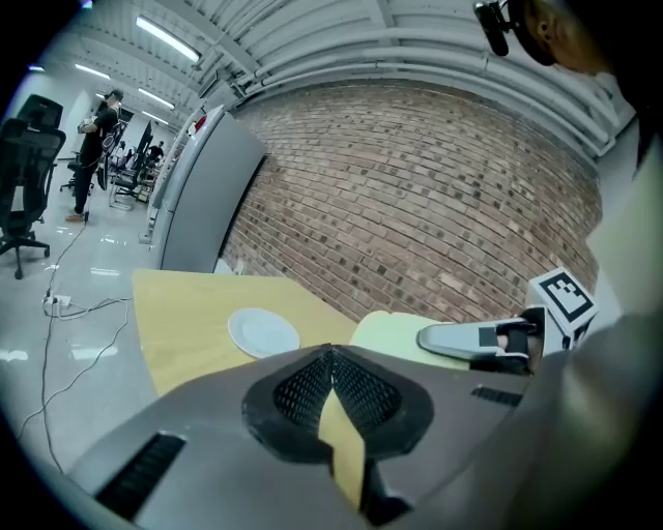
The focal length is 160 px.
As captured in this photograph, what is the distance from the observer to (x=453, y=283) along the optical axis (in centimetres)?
63.2

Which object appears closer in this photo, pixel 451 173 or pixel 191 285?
pixel 191 285

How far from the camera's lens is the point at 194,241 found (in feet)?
3.618

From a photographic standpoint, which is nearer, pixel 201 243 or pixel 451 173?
pixel 451 173

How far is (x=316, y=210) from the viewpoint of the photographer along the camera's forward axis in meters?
0.975

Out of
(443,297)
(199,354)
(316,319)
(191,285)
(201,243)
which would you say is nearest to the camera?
(199,354)

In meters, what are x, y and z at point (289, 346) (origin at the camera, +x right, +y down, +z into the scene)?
(-0.089, 0.174, 0.307)

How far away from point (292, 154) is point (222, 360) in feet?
4.712

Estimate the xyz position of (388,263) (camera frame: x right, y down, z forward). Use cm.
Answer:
(29.4, -0.8, 76.9)

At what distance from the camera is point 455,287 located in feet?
2.055

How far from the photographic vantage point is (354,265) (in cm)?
84.4

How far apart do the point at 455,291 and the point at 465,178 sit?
0.604m

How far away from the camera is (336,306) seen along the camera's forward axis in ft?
2.863

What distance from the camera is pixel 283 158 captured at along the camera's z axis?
117.3 centimetres

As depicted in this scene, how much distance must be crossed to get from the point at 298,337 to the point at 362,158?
1.035 meters

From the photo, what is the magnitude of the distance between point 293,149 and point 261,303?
4.307 ft

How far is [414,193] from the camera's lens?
0.733 meters

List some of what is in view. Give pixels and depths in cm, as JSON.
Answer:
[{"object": "plate", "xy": [261, 334], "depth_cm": 30.0}]
